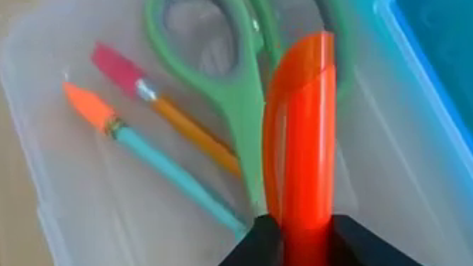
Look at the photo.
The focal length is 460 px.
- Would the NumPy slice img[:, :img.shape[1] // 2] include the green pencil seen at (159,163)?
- yes
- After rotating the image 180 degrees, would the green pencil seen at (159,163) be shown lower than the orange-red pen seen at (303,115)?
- no
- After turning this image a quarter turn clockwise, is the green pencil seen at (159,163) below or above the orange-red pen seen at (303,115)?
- above
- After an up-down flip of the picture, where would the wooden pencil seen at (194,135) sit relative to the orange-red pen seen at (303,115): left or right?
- left
